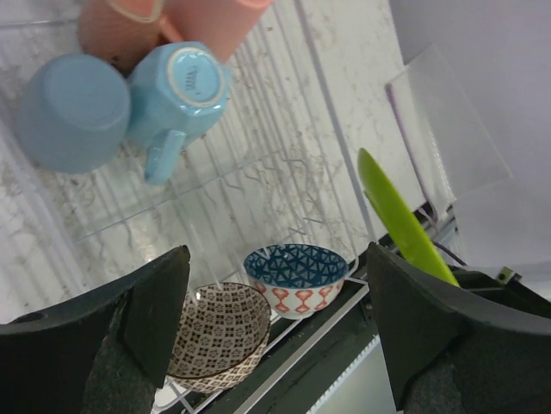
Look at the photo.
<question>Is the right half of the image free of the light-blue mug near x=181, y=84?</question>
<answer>Yes.</answer>
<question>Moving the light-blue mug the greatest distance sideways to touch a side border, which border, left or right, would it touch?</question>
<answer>Right.</answer>
